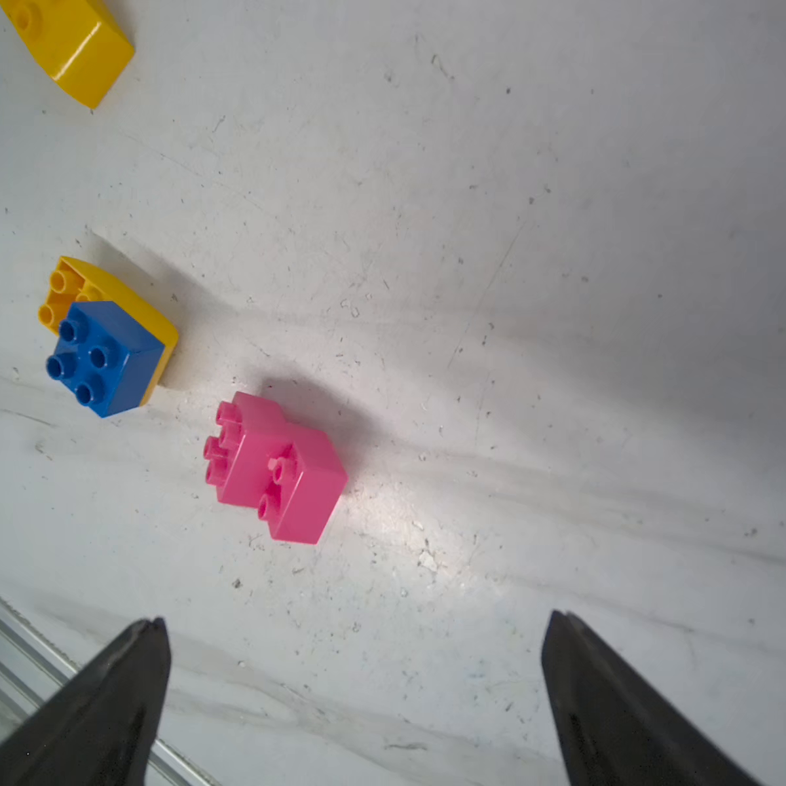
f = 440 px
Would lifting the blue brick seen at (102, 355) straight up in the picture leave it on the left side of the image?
Yes
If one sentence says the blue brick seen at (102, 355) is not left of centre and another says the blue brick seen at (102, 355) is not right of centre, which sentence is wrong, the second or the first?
The first
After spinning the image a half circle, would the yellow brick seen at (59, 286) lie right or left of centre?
Right
